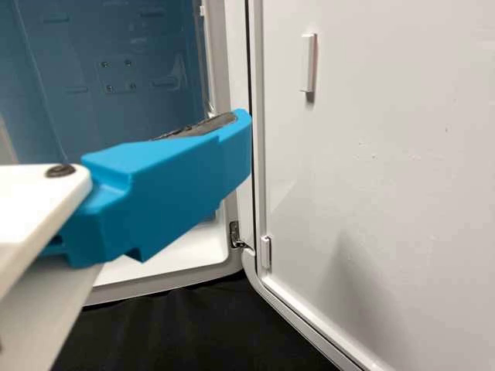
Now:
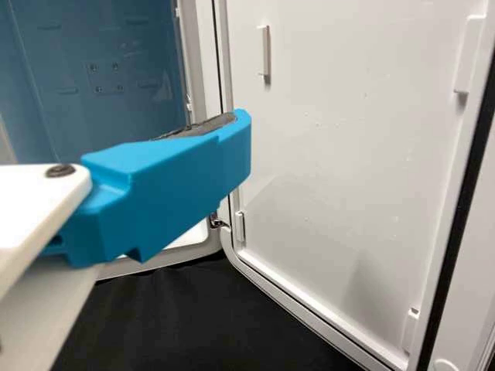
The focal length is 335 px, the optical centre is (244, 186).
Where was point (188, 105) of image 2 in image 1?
[209, 113]
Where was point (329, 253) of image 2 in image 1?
[376, 301]
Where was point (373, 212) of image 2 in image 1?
[442, 268]
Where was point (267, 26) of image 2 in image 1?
[314, 35]
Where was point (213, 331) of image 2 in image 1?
[236, 370]
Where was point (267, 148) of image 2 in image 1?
[304, 174]
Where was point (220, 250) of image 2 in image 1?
[241, 271]
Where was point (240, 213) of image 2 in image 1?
[266, 238]
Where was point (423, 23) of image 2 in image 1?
out of view
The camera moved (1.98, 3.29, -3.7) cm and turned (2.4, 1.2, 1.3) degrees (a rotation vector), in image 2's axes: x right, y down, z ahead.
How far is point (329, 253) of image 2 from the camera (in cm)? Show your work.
In image 1: (376, 301)
Lens distortion: small
With the camera's turn undone = (376, 301) rotated by (-2.4, -1.2, -1.3) degrees = (373, 313)
Disparity in y = 313 − 253 = 60 px
Pixels from centre = 313 − 186 = 127 px
Depth = (focal length × move down − pixels from centre × move ahead) ÷ disparity = (335 × 3.29 − 127 × (-3.7)) ÷ 60 = (1102.15 − (-469.9)) ÷ 60 = 1572.05 ÷ 60 = 26.2 cm
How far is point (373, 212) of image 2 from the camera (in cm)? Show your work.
In image 1: (442, 268)
Lens distortion: small
With the camera's turn undone = (442, 268) rotated by (-2.4, -1.2, -1.3) degrees = (437, 277)
Disparity in y = 277 − 212 = 65 px
Pixels from centre = 277 − 186 = 91 px
Depth = (focal length × move down − pixels from centre × move ahead) ÷ disparity = (335 × 3.29 − 91 × (-3.7)) ÷ 65 = (1102.15 − (-336.7)) ÷ 65 = 1438.85 ÷ 65 = 22.1 cm
